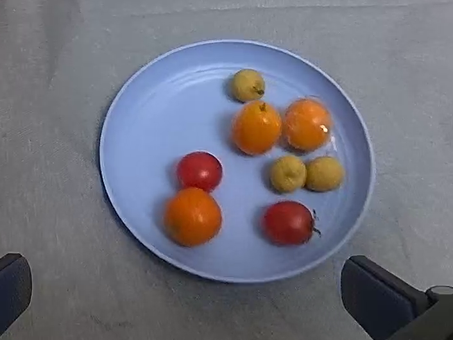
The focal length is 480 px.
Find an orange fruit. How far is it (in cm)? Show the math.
Position in the image: (194, 217)
Edges: (171, 198), (212, 238)
Size in pixels = sqrt((212 - 171)^2 + (238 - 198)^2) = 57 px
Physical size: about 3.7 cm
Distance from the camera = focal length * physical size / size in pixels = 480 * 3.7 / 57 = 31.2 cm
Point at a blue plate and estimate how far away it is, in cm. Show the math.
Position in the image: (176, 107)
Edges: (100, 161), (373, 161)
Size in pixels = 373 - 100 = 273 px
Physical size: about 19.8 cm
Distance from the camera = focal length * physical size / size in pixels = 480 * 19.8 / 273 = 34.8 cm
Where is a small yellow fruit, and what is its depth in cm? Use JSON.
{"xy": [325, 170], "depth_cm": 33.4}
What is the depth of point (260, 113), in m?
0.338
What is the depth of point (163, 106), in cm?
37.1
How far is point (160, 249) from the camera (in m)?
0.306
